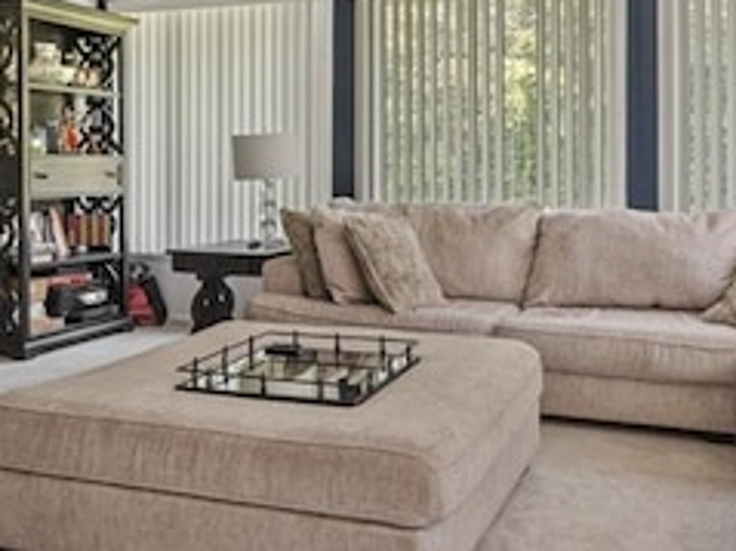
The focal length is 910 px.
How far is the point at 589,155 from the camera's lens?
5225 millimetres

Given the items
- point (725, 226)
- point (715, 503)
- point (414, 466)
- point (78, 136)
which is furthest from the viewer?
point (78, 136)

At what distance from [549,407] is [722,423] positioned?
684 millimetres

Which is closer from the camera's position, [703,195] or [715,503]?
[715,503]

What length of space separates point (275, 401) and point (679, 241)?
2.61 meters

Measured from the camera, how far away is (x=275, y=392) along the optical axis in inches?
96.8

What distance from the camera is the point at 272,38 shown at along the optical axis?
605 centimetres

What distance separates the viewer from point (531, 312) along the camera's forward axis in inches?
165

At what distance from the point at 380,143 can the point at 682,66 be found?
74.0 inches

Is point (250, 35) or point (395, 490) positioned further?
point (250, 35)

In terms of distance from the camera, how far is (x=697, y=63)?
194 inches

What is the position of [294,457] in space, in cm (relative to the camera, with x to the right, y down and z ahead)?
(-17, 41, 212)

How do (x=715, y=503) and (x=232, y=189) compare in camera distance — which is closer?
(x=715, y=503)

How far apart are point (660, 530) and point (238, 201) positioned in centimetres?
422

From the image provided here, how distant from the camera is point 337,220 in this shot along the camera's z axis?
4418mm

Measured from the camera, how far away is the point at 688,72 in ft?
16.2

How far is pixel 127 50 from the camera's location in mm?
6326

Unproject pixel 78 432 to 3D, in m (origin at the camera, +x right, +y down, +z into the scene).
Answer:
(-0.72, 0.39, 2.31)

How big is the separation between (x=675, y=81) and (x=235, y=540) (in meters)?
3.86

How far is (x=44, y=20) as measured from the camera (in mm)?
5384

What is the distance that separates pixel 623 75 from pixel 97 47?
11.5 feet

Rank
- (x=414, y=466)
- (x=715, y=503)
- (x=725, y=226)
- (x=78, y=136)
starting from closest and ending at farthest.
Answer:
(x=414, y=466) < (x=715, y=503) < (x=725, y=226) < (x=78, y=136)

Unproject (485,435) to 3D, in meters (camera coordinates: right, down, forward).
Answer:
(0.31, 0.41, 2.37)
